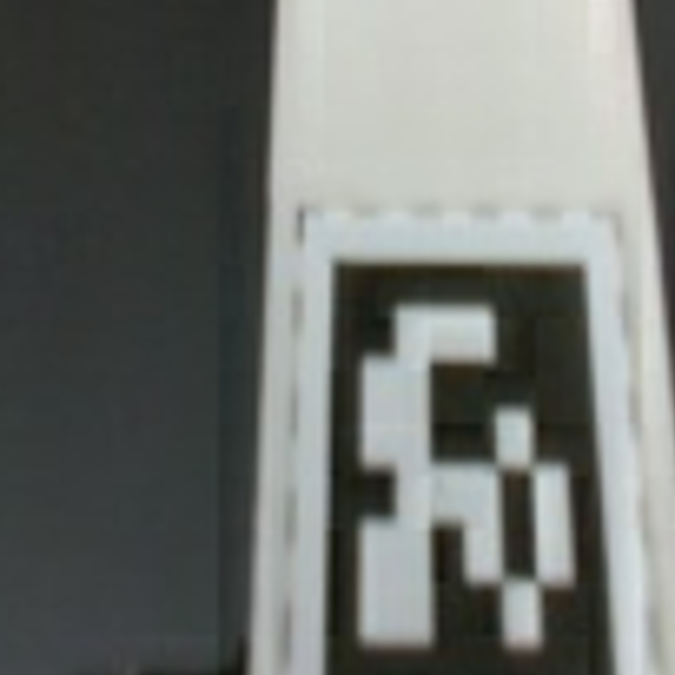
[request] depth from camera for the spot at pixel (155, 175)
1) 145 millimeters
2) 367 millimeters
3) 231 millimeters
[reply] 3)
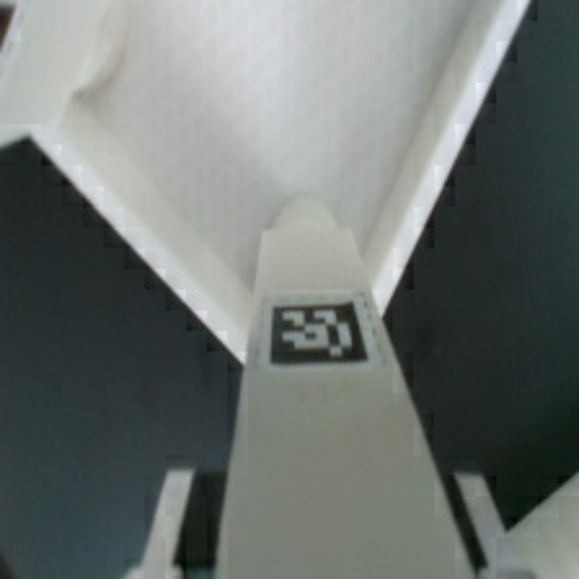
[request] depth from camera for the spot at pixel (484, 102)
1) 41 millimeters
2) 162 millimeters
3) 102 millimeters
4) 64 millimeters
[reply] 2)
